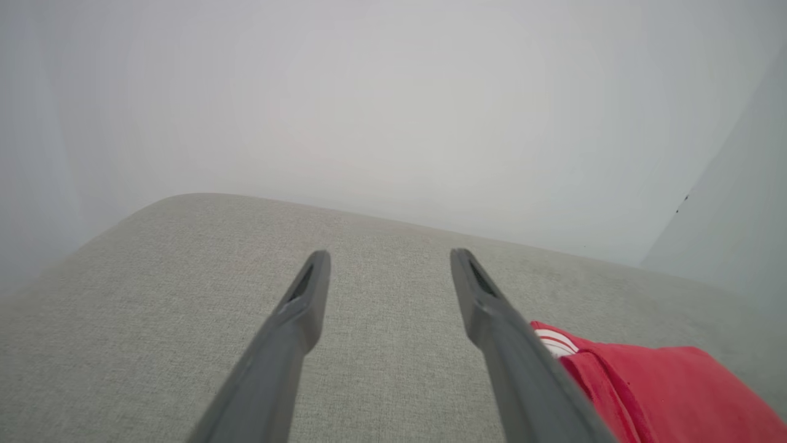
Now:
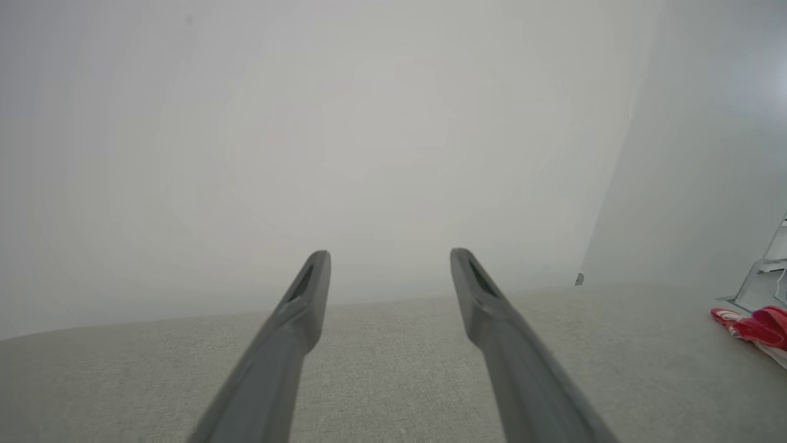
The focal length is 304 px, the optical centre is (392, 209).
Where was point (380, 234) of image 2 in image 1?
[469, 175]
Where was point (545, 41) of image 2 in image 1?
[661, 29]
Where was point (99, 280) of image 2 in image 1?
[263, 162]
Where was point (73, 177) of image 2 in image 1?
[264, 82]
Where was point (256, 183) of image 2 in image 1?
[386, 111]
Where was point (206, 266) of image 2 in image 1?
[335, 169]
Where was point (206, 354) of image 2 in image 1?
[346, 218]
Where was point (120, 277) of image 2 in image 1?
[276, 164]
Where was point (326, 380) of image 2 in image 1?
[427, 249]
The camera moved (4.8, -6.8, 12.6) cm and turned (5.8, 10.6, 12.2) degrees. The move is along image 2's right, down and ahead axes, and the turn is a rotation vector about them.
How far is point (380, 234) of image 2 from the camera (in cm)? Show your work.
Match in image 1: (469, 175)
Lens distortion: small
Without the rotation = (469, 175) rotated by (-5.8, -10.6, -12.2) degrees = (406, 197)
Parallax in y = 197 - 234 = -37 px
Pixels from centre = 197 - 209 = -12 px
Depth = (focal length × move down - pixels from centre × move ahead) / parallax = (304 × (-6.8) - (-12) × 12.6) / (-37) = (-2067.2 - (-151.2)) / (-37) = -1916 / (-37) = 51.8 cm
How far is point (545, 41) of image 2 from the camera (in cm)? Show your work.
Match in image 1: (661, 29)
Lens distortion: too large to triangulate
Estimated depth ≈ 49.4 cm
